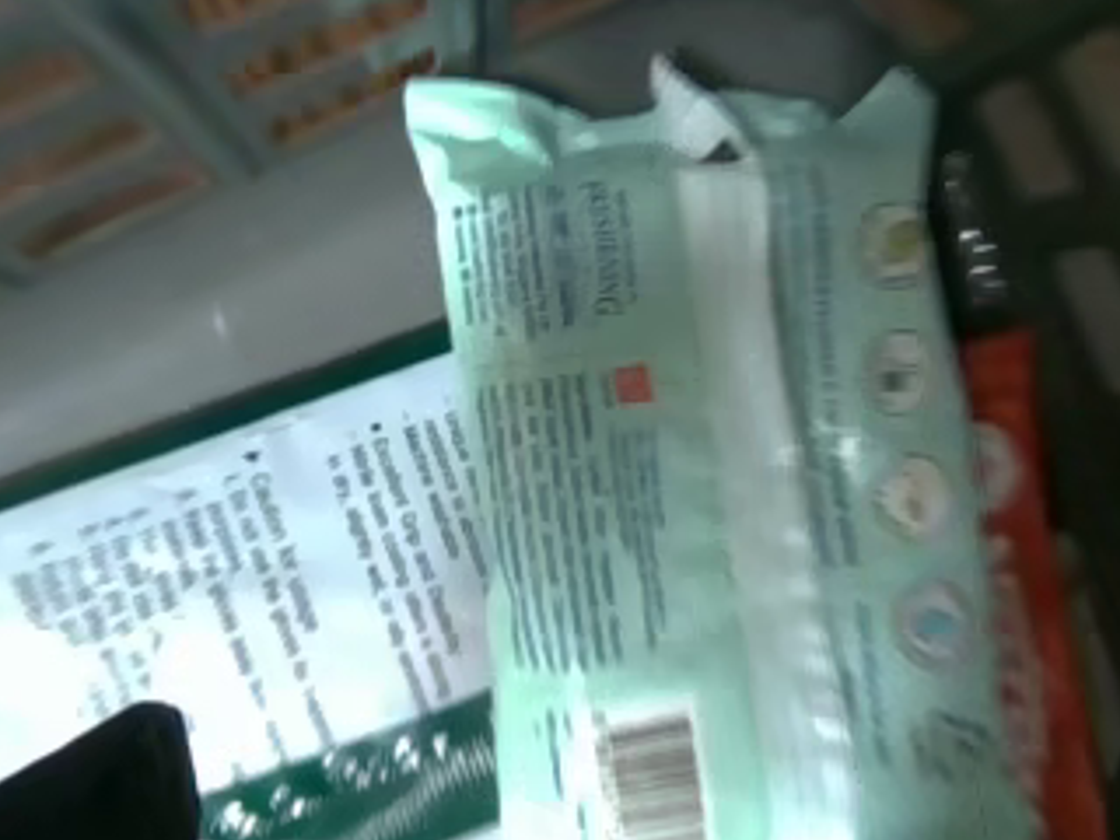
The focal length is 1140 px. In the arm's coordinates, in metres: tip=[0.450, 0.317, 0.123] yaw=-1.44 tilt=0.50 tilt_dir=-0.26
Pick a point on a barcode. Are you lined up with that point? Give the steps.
Barcode: at (649, 750)
Spot straight below the gripper: (538, 607)
Offset right in the image ≈ 0.015 m
Offset up in the image ≈ -0.019 m
Image right, in the arm's axes = (cos(yaw), sin(yaw)) = (cos(-1.44), sin(-1.44)) = (0.130, -0.991)
Image up, in the arm's axes = (-sin(yaw), cos(yaw)) = (0.991, 0.130)
Move = offset right · image right + offset up · image up = 0.015 · (0.130, -0.991) + (-0.019) · (0.991, 0.130) = (-0.017, -0.017) m
New position = tip + move = (0.450, 0.317) + (-0.017, -0.017) = (0.433, 0.300) m
Length of the move = √((-0.017)² + (-0.017)²) = 0.024 m
Lined up (within 0.02 m)? 0.024 ≥ 0.02, so no
